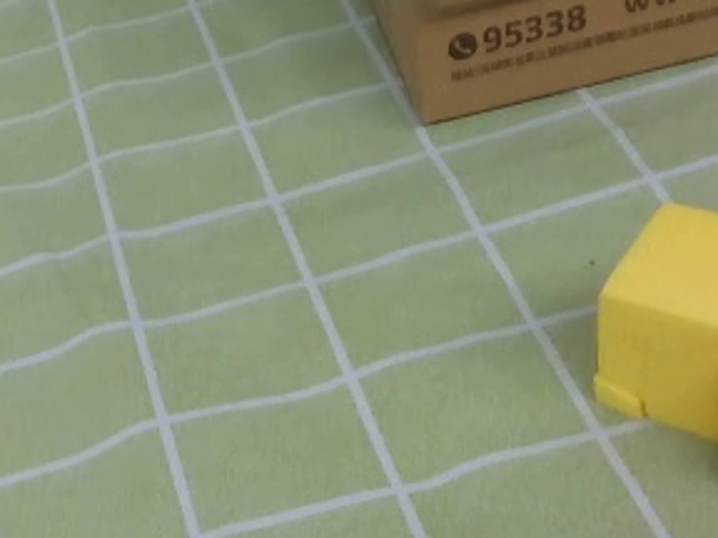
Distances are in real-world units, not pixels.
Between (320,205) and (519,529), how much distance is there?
0.436ft

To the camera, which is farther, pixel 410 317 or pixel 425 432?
pixel 410 317

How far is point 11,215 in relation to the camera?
452 mm

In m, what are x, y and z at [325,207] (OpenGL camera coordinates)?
(-0.010, 0.018, -0.436)

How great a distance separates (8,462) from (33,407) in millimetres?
19

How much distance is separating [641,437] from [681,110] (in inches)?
5.04

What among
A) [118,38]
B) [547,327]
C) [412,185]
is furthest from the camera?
[118,38]

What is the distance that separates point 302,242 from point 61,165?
0.305 feet

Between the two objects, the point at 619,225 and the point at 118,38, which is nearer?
the point at 619,225

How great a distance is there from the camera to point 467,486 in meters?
0.350

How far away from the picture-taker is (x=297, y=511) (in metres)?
0.350

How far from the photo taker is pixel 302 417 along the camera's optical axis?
0.373 m

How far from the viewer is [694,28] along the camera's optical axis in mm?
457

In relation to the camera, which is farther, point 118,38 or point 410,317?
point 118,38

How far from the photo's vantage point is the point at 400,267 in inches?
16.23

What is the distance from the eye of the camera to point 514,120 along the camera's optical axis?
1.500 ft

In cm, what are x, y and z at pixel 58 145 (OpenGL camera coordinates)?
(-9.6, 4.0, -47.8)

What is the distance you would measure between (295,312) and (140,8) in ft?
0.595

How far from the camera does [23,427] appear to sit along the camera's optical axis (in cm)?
38.1

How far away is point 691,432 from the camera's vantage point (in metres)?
0.356

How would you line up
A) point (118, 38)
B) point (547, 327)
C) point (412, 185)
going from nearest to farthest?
point (547, 327) < point (412, 185) < point (118, 38)

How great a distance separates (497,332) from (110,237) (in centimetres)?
12.1

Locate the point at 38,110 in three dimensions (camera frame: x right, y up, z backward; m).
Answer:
(-0.106, 0.053, -0.495)
